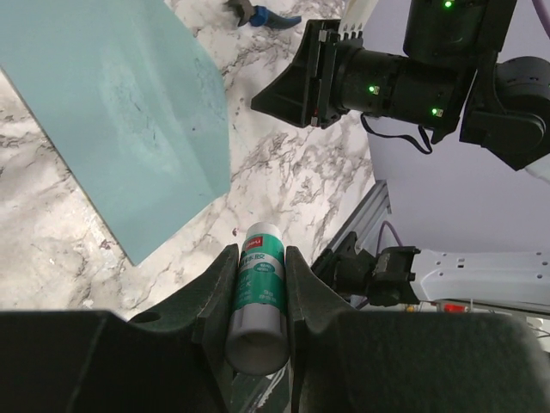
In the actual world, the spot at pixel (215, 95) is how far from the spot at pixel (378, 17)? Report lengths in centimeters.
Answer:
I get 47.8 centimeters.
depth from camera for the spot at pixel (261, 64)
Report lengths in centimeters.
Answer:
Depth: 42.9 centimeters.
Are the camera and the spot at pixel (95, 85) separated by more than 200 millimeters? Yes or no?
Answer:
yes
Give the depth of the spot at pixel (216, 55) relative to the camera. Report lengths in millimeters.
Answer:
That's 366 millimeters.
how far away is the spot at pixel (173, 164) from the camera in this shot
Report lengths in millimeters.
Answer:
318 millimeters or so.
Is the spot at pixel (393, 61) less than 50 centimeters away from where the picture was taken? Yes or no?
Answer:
yes
